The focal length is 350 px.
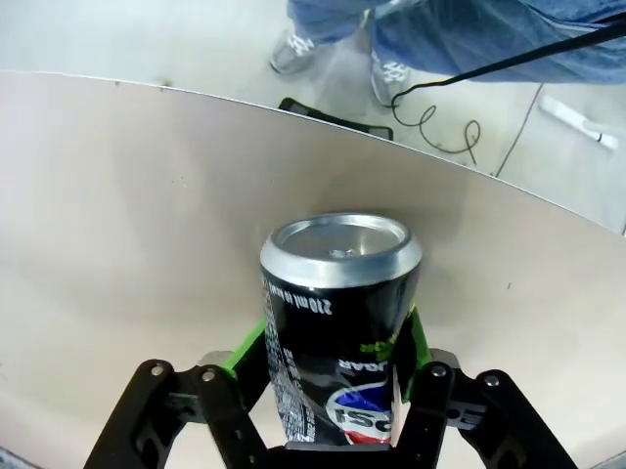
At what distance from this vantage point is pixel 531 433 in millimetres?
71

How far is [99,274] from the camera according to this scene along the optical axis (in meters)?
0.130

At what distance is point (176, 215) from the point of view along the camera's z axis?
131 millimetres

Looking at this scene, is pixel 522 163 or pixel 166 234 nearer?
pixel 166 234

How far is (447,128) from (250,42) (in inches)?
26.74

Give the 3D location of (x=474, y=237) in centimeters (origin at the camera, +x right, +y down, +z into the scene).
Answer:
(8.5, -0.2, 16.5)

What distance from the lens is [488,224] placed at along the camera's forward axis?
0.164m

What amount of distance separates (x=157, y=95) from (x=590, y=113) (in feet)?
5.887

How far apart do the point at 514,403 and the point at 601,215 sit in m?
1.949

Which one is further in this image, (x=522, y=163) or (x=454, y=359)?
(x=522, y=163)

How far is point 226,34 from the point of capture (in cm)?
89.9

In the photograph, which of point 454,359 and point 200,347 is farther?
point 200,347

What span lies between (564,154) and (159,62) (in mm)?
1570

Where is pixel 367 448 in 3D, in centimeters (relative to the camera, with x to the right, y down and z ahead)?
(1.6, 5.2, 7.8)

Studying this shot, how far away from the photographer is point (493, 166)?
45.15 inches

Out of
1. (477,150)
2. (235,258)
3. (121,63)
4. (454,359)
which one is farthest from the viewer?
(477,150)

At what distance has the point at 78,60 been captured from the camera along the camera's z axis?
824 millimetres

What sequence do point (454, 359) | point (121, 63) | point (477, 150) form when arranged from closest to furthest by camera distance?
point (454, 359)
point (121, 63)
point (477, 150)

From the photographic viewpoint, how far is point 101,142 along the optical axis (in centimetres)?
11.6

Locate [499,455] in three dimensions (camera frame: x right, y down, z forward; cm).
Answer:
(5.6, 6.2, 7.9)

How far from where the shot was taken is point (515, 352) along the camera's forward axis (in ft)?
0.667

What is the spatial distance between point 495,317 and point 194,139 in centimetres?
18.5

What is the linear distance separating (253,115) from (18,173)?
0.102m
